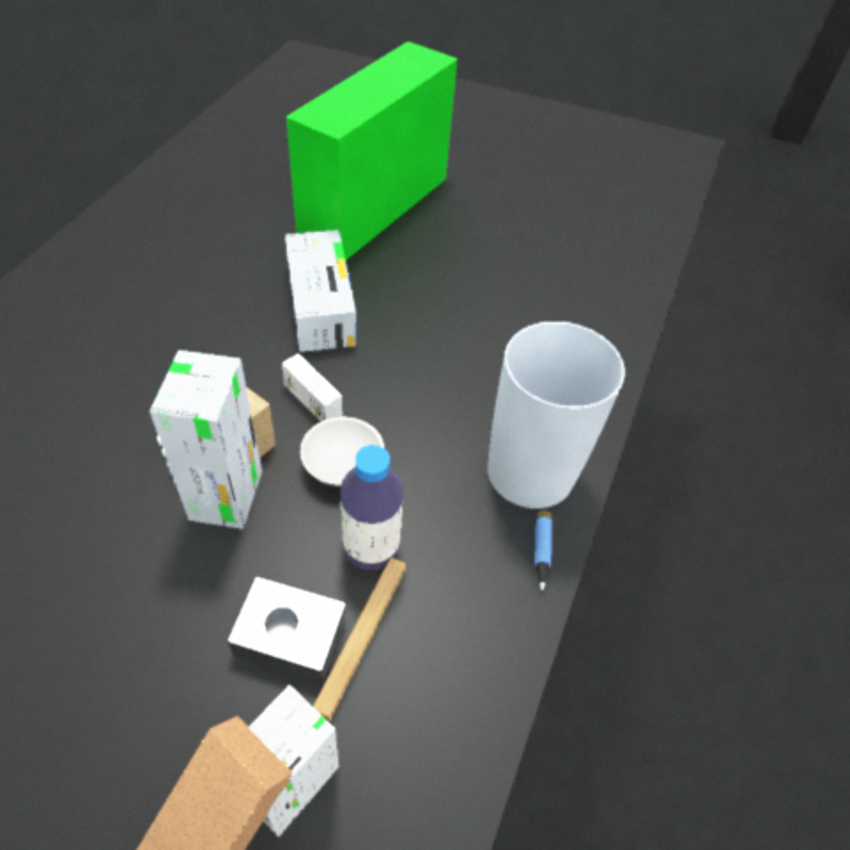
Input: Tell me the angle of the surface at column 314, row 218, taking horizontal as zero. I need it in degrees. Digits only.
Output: 90
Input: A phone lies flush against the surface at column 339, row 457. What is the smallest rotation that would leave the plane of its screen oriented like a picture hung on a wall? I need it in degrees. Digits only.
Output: 90
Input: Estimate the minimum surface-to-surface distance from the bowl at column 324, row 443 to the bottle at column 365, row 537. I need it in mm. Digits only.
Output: 31
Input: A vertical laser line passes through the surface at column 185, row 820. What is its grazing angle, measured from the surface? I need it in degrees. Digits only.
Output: 49
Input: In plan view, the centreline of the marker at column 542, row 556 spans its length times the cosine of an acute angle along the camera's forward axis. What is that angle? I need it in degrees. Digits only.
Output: 2
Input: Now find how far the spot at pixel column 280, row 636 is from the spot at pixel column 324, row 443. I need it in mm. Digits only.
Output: 223
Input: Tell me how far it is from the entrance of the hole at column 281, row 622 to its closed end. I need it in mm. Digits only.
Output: 23
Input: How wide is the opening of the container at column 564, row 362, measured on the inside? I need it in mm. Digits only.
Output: 103
